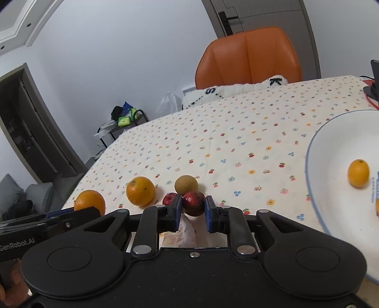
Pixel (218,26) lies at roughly 1.202 metres from the camera.
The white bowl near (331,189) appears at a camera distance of 0.121 metres.
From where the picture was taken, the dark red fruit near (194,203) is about 0.130 metres away.
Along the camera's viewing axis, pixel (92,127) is 2.120 metres out.
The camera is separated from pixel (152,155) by 0.324 metres.
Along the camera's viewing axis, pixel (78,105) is 1.923 metres out.
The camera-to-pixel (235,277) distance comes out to 0.044 metres.
